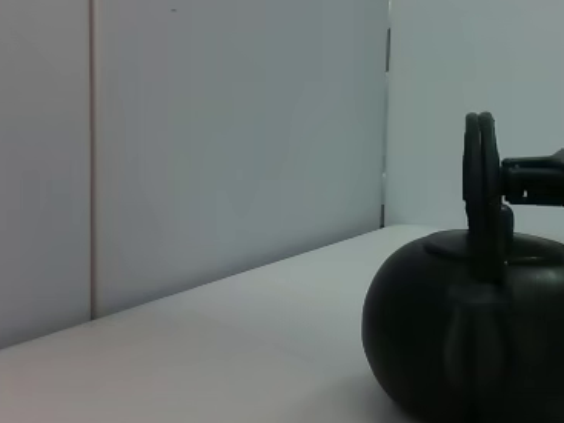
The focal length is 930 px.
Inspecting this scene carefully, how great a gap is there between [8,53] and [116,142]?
0.342 feet

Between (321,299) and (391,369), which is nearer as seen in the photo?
(391,369)

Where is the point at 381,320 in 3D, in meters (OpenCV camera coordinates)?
(0.050, 0.055, 0.469)

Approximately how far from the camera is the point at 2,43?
56.7 cm

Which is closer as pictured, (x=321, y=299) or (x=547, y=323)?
(x=547, y=323)

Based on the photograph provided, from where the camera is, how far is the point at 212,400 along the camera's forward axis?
509mm

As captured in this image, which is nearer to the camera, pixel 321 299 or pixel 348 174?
pixel 321 299

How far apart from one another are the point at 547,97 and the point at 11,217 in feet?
1.668

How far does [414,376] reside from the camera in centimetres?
45.2

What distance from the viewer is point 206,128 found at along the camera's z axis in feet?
2.369

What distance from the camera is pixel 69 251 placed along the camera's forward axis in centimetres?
63.0

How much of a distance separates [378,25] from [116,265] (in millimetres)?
397

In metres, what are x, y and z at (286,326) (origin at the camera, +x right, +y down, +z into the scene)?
(0.003, 0.077, 0.634)

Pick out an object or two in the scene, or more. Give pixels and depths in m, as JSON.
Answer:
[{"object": "teapot", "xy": [495, 325], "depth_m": 0.424}, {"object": "handle", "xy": [478, 163], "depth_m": 0.443}]

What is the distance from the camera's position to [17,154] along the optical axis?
0.586 m

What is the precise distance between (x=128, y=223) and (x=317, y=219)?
0.790 feet

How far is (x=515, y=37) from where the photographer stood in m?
0.871

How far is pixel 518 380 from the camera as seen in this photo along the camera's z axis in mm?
423
